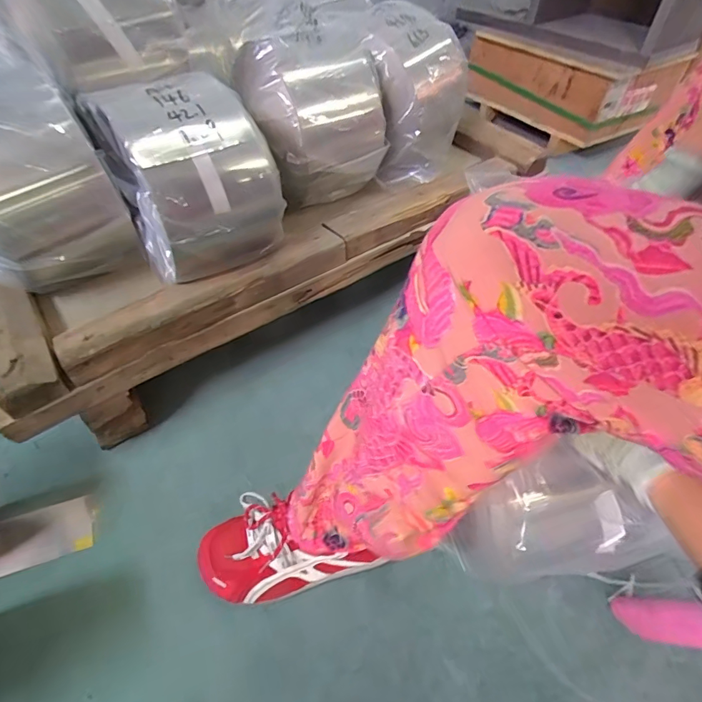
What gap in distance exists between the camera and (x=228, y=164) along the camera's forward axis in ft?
1.785

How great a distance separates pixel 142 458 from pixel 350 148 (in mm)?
575

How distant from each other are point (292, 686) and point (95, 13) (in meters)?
0.751

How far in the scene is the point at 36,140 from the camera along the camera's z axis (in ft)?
1.649

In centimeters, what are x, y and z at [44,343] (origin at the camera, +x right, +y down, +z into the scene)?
(-36.2, -0.8, 51.9)

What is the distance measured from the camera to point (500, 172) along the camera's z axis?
0.774 metres

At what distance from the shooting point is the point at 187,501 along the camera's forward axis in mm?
578

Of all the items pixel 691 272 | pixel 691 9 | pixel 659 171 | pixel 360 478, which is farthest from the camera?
pixel 691 9

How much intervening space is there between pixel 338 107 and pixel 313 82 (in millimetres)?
70

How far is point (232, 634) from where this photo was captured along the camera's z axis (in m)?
0.486

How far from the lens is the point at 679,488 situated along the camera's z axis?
28.7 centimetres

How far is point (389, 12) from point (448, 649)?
91.5 cm

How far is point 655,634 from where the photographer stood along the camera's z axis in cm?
46.3

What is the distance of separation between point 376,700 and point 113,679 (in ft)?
0.902

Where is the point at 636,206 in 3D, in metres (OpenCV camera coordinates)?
(0.122, -0.062, 0.187)

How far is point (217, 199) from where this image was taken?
529 mm

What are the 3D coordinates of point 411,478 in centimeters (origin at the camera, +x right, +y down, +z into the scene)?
(3.9, 8.1, 28.1)

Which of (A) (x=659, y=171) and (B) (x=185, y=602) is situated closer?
(A) (x=659, y=171)

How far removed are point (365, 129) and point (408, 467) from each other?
0.633 metres

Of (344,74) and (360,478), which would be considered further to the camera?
(344,74)

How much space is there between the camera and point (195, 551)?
0.542 meters

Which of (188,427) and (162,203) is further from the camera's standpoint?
(188,427)

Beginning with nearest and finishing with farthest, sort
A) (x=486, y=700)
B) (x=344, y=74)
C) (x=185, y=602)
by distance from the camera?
(x=486, y=700)
(x=185, y=602)
(x=344, y=74)
